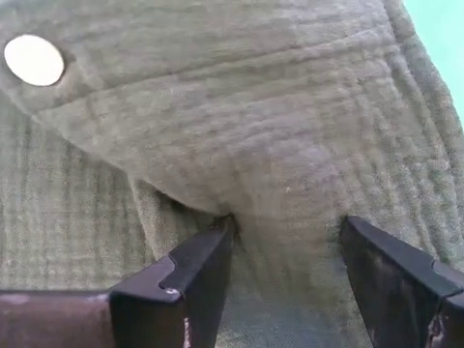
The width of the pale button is 20 mm.
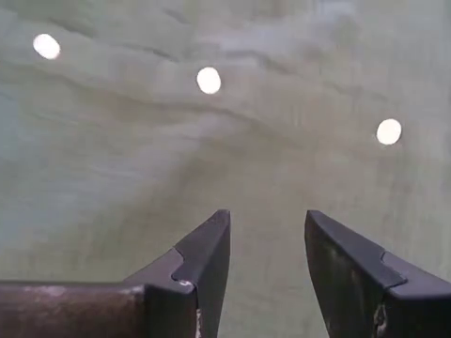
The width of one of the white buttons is 12 mm.
